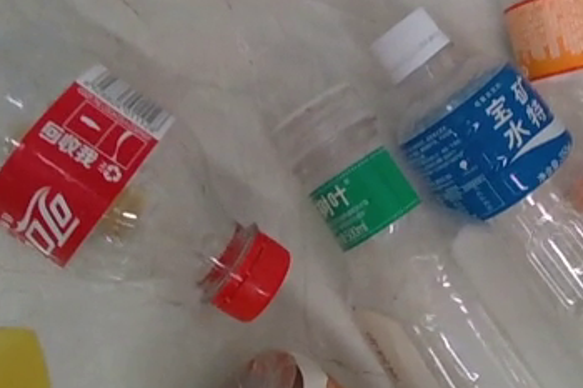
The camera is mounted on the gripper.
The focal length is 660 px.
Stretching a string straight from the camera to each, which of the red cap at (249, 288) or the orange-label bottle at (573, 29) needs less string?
the red cap
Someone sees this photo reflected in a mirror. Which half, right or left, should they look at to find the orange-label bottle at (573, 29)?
left
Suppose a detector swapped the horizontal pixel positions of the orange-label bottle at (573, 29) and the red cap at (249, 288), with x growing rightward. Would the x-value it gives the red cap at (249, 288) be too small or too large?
too large
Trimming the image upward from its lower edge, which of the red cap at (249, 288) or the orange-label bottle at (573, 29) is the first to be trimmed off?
the red cap
